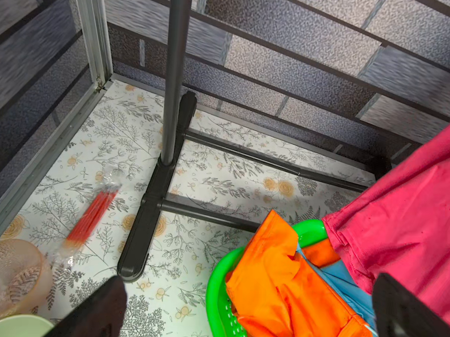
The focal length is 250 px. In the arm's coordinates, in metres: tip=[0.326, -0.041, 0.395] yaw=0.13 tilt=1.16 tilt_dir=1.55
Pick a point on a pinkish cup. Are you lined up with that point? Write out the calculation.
Pinkish cup: pixel (1, 277)
Going straight down, the gripper lands at: (168, 336)
Offset right in the picture: about -0.211 m
Offset up in the picture: about 0.050 m
Picture right, in the arm's axes = (cos(yaw), sin(yaw)) = (cos(0.13), sin(0.13)) = (0.992, 0.130)
Picture up, in the arm's axes = (-sin(yaw), cos(yaw)) = (-0.130, 0.992)
Move = offset right * picture right + offset up * picture up = -0.211 * (0.992, 0.130) + 0.050 * (-0.130, 0.992) = (-0.216, 0.022) m
Target = tip + move = (0.326, -0.041) + (-0.216, 0.022) = (0.110, -0.019) m
Distance to move = sqrt((-0.216)^2 + 0.022^2) = 0.217 m
Lined up (within 0.02 m)? 0.217 >= 0.02, so no
